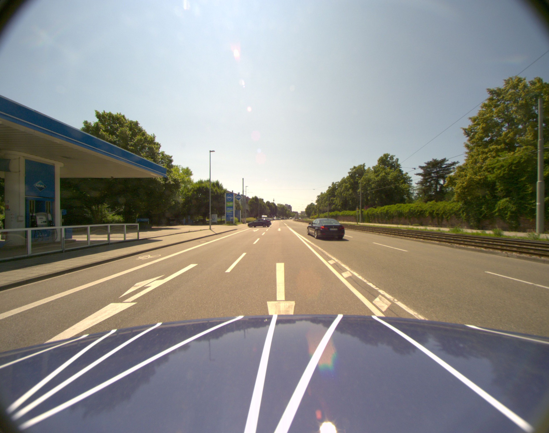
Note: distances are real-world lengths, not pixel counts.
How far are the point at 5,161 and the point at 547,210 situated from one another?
35768 millimetres

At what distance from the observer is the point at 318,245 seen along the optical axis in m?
10.5

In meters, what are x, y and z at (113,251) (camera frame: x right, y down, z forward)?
(-7.81, 1.58, 9.30)

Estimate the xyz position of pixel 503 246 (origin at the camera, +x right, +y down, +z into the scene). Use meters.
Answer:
(11.74, 1.43, 9.92)

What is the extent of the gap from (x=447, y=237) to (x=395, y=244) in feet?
24.1

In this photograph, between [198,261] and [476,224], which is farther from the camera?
[476,224]

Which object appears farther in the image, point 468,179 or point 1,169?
point 468,179

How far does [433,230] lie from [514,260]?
14402 millimetres

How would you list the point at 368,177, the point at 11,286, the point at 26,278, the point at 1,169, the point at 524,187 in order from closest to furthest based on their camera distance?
the point at 11,286, the point at 26,278, the point at 1,169, the point at 524,187, the point at 368,177

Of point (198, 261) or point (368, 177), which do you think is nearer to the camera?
point (198, 261)

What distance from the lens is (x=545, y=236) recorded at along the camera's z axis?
1317 centimetres

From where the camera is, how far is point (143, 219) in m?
39.8

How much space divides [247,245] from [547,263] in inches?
461

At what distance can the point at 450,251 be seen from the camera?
8.69 meters

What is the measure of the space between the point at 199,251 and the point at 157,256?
6.06 ft

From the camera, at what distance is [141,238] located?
589 inches

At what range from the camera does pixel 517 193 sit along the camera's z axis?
54.7 feet

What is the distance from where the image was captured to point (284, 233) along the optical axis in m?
18.6

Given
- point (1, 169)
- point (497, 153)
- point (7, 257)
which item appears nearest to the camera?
point (7, 257)

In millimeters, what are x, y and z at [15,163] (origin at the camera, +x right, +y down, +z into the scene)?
(-12568, -2672, 9312)

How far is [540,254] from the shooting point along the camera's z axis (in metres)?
7.49

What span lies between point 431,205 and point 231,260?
95.6 feet

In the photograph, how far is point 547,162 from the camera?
15801 millimetres
